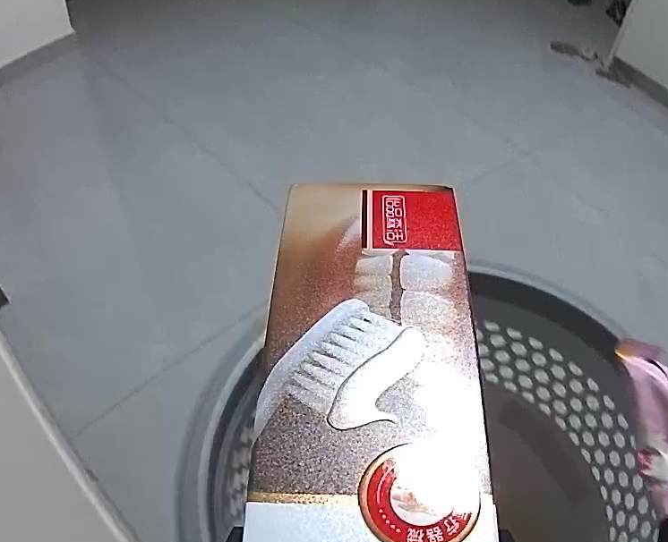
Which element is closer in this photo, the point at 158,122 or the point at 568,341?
the point at 568,341

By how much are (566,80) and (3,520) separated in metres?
2.268

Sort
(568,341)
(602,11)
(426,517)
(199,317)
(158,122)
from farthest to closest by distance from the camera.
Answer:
(602,11), (158,122), (199,317), (568,341), (426,517)

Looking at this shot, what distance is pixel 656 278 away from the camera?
1304mm

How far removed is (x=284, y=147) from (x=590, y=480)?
136.7 centimetres

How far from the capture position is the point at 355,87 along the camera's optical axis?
1.791m

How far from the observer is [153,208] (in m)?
1.379

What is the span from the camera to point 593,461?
31.0cm

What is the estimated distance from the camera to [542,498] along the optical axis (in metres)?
0.356

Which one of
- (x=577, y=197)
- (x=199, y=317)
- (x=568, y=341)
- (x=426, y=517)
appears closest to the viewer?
(x=426, y=517)

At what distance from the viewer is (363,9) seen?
2.280 meters

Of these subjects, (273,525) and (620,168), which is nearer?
(273,525)

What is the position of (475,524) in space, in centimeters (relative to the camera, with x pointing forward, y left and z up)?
(9.5, -2.7, -4.8)

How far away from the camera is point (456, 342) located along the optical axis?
12.6cm

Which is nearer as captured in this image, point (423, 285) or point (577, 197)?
point (423, 285)

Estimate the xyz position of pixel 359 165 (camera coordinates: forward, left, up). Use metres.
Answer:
(1.507, -0.067, 0.297)

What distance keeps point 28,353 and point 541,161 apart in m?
1.485

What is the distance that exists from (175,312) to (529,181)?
3.379ft

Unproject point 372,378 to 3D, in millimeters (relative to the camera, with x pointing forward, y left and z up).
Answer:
(121, -8, -24)

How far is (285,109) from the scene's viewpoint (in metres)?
1.685

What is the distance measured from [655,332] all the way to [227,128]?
1308 millimetres

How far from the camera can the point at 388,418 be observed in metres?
0.113

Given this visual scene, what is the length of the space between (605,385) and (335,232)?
0.731ft
